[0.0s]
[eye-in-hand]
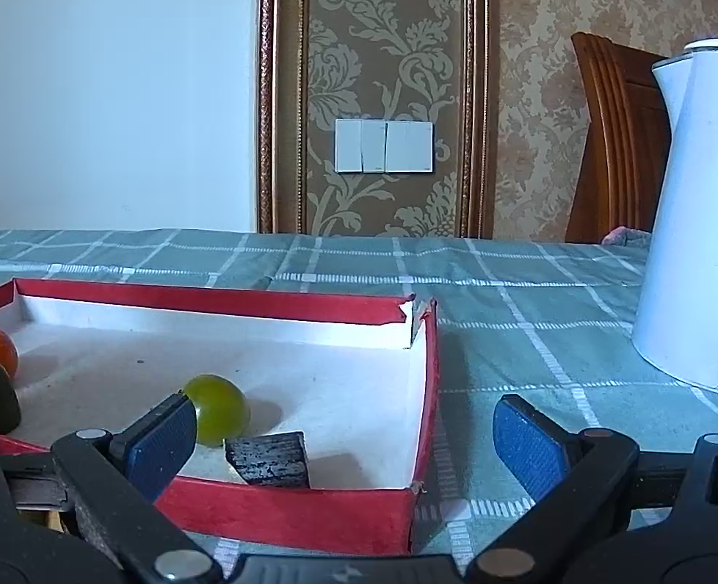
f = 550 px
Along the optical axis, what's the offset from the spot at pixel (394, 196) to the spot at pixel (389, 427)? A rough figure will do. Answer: around -67 cm
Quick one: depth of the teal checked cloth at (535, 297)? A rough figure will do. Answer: around 48 cm
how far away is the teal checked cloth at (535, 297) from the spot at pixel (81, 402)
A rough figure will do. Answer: around 38 cm
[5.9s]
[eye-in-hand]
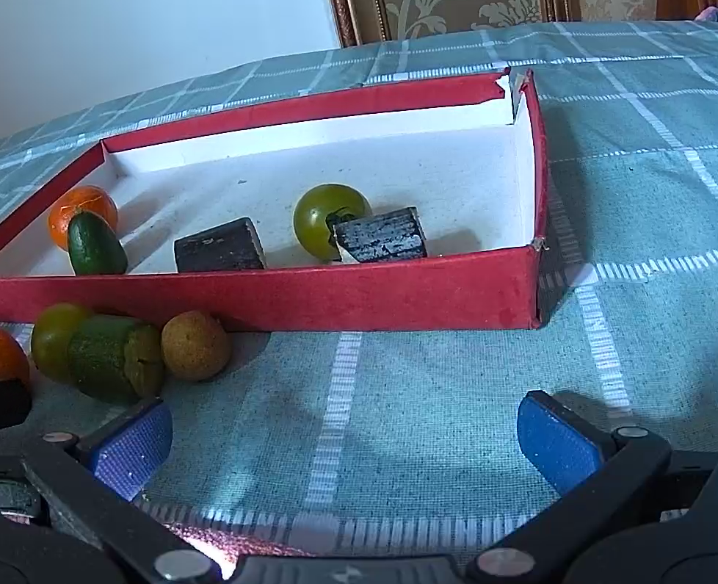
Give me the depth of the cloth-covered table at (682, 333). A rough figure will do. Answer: around 17 cm
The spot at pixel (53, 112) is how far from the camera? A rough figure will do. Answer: around 89 cm
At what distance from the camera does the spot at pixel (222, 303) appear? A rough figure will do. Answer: around 21 cm
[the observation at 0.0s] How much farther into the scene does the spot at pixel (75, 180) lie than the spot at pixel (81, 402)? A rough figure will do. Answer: around 59 cm
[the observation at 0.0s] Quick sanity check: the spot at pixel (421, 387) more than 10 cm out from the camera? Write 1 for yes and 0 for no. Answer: 1
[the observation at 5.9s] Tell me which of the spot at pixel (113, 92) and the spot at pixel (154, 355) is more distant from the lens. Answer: the spot at pixel (113, 92)
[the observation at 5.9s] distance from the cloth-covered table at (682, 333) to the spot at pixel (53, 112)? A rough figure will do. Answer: around 106 cm
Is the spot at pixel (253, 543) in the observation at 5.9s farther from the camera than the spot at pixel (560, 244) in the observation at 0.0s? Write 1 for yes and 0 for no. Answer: 0
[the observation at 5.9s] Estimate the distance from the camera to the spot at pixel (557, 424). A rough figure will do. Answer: around 11 cm
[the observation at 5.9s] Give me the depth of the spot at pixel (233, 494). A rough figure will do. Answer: around 16 cm
